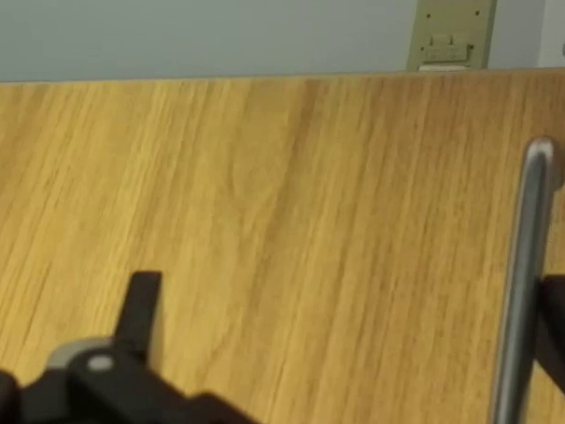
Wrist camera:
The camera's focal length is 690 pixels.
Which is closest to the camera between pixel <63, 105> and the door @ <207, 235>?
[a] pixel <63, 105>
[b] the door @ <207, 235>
[b] the door @ <207, 235>
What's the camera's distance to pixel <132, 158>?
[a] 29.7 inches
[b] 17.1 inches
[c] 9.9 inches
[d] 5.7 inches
[c] 9.9 inches
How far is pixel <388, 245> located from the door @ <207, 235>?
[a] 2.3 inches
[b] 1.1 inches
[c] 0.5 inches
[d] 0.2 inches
[a] 2.3 inches
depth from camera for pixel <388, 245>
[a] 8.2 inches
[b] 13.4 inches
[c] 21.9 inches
[a] 8.2 inches
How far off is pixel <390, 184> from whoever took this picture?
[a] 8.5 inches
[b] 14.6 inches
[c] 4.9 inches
[a] 8.5 inches
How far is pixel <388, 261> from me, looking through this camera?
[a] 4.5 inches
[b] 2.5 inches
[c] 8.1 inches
[c] 8.1 inches
